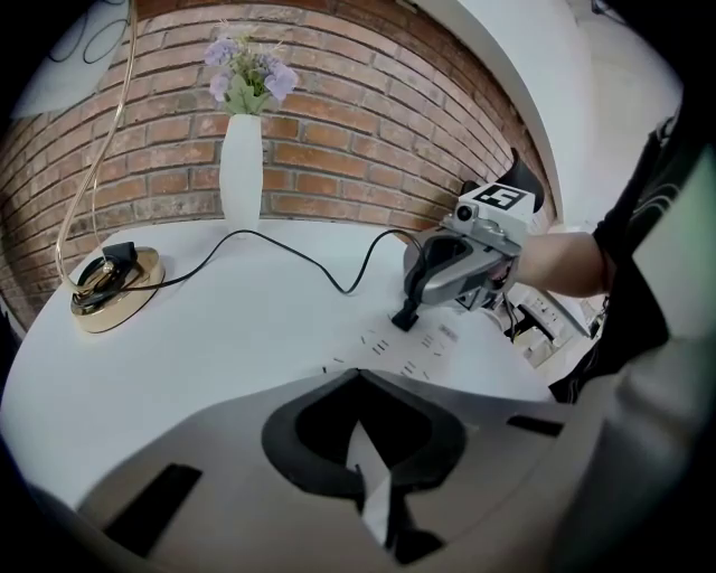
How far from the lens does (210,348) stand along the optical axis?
12.1 centimetres

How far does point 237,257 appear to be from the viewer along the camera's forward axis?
230mm

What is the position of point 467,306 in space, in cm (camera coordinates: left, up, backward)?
(-14.6, -2.8, -20.4)

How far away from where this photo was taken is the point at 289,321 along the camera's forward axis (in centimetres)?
17.0

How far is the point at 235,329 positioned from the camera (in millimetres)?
145

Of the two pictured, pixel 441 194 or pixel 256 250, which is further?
pixel 441 194

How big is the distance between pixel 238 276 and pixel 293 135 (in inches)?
13.13

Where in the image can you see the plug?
(405,317)

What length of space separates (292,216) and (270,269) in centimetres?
24.3

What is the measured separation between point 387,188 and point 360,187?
0.09 meters

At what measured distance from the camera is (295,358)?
5.52 inches

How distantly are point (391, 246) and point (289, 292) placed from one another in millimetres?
297

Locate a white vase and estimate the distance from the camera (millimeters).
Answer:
[241,169], 203 millimeters

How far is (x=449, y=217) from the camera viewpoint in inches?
7.65

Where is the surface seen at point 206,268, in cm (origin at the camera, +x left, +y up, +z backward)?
(22.0, 2.5, -19.5)

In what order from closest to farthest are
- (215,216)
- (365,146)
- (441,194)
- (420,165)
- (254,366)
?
(254,366), (215,216), (365,146), (420,165), (441,194)

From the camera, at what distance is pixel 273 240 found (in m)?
0.30

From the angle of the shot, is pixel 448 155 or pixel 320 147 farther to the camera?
pixel 448 155

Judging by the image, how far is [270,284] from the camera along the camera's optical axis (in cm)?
20.5

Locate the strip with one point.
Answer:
(420, 359)
